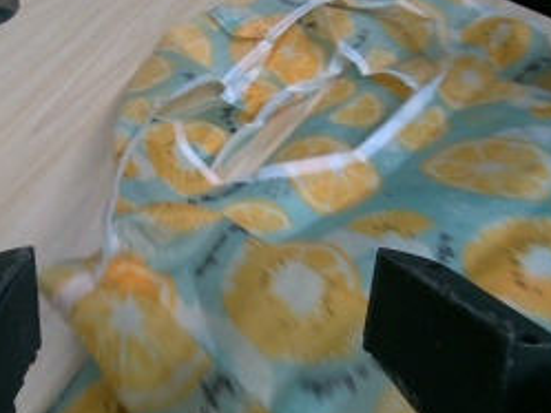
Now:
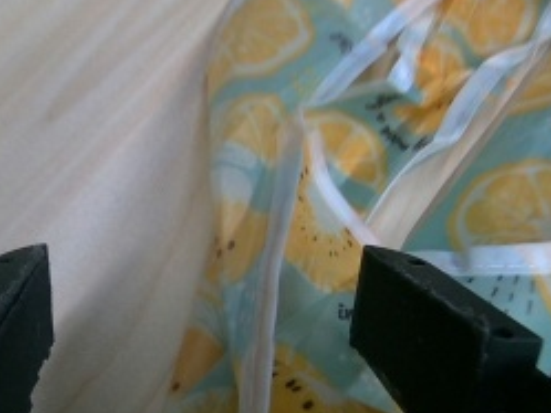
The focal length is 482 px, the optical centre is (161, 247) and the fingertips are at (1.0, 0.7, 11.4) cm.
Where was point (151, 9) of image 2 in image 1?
[92, 75]
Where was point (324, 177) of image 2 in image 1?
[185, 146]
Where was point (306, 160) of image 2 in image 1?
[173, 135]
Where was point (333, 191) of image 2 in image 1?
[191, 152]
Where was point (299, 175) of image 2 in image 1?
[169, 142]
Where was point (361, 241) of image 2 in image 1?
[207, 177]
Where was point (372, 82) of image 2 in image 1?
[210, 97]
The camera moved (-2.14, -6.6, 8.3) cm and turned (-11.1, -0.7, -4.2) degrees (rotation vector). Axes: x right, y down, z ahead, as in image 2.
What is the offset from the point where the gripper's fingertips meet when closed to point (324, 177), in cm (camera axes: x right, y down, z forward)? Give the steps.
Match in image 1: (185, 146)
Lens distortion: small
With the camera's turn undone = (185, 146) rotated by (11.1, 0.7, 4.2) degrees = (204, 45)
Shift in y = 45 - 177 = -132 px
Pixels from centre = 45 - 247 = -202 px
Depth = (focal length × move down - pixels from centre × move ahead) / shift = (482 × (-6.6) - (-202) × 8.3) / (-132) = (-3181.2 - (-1676.6)) / (-132) = -1504.6 / (-132) = 11.4 cm
Right of the camera = (x - centre x) × depth / focal length = (324 - 161) × 11.4 / 482 = 3.9 cm
Down from the camera = (y - centre y) × depth / focal length = (177 - 247) × 11.4 / 482 = -1.7 cm
Offset = (right, down, depth) - fingertips = (3.9, -1.7, 11.4) - (1.0, 0.7, 11.4) = (2.9, -2.4, 0.0) cm
Between the fingers? no
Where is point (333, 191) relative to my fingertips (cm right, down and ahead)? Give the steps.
Match in image 1: (191, 152)
Lens distortion: small
With the camera's turn undone = (191, 152) rotated by (11.1, 0.7, 4.2) degrees = (210, 53)
Shift in y = 53 - 191 = -138 px
Pixels from centre = 53 - 247 = -194 px
Depth = (focal length × move down - pixels from centre × move ahead) / shift = (482 × (-6.6) - (-194) × 8.3) / (-138) = (-3181.2 - (-1610.2)) / (-138) = -1571 / (-138) = 11.4 cm
Right of the camera = (x - centre x) × depth / focal length = (333 - 161) × 11.4 / 482 = 4.1 cm
Down from the camera = (y - centre y) × depth / focal length = (191 - 247) × 11.4 / 482 = -1.3 cm
Offset = (right, down, depth) - fingertips = (4.1, -1.3, 11.4) - (1.0, 0.7, 11.4) = (3.1, -2.0, 0.0) cm
Between the fingers? no
